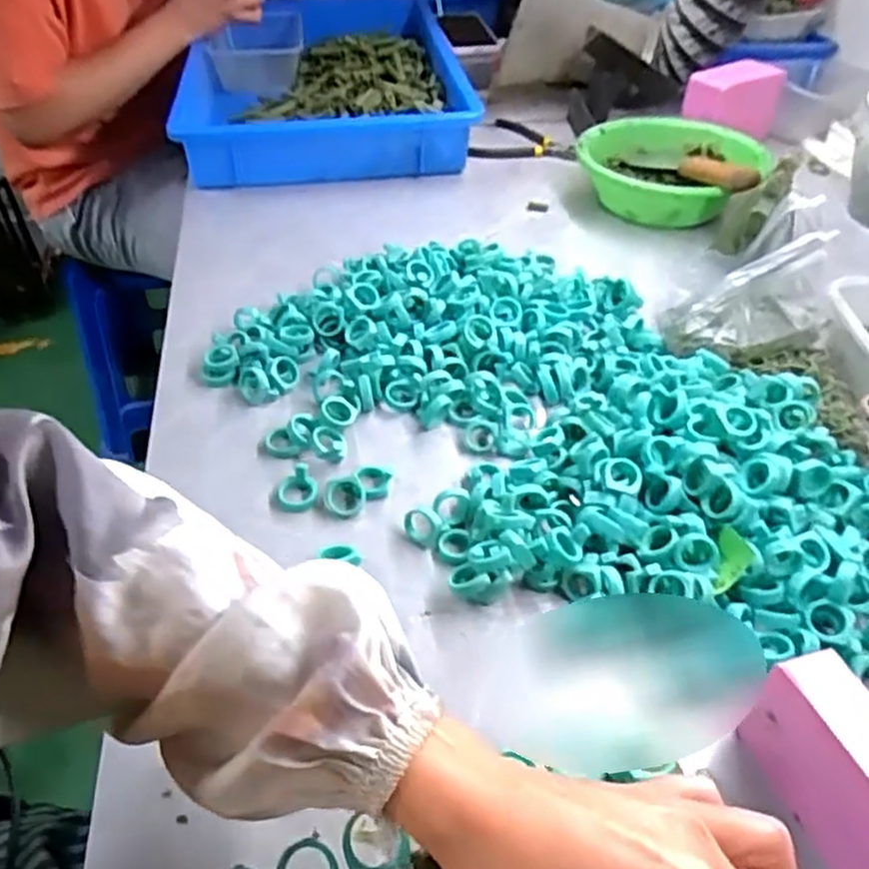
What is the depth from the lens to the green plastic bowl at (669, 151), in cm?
84.4
